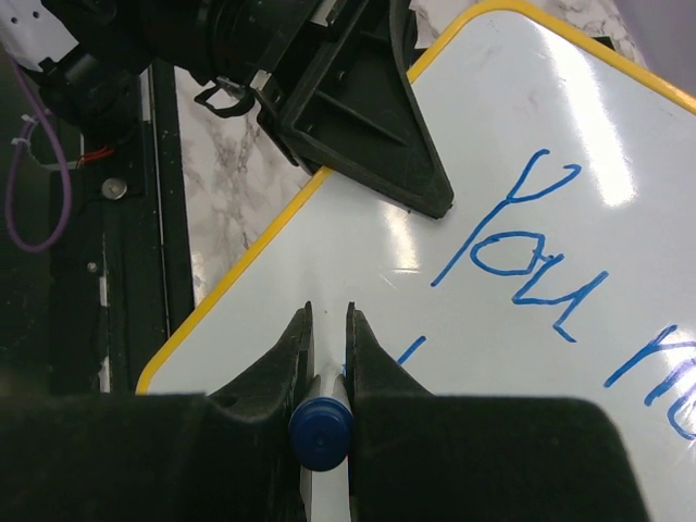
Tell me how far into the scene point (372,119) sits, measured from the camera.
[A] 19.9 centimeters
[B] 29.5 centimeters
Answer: A
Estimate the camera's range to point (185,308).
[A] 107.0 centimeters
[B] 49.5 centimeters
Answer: B
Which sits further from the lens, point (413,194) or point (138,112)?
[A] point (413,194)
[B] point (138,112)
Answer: B
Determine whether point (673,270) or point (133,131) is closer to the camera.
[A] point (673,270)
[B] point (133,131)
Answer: A
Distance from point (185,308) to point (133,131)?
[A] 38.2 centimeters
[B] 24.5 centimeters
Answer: B
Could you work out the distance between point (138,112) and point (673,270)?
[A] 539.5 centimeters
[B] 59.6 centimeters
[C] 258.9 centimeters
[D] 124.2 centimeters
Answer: B
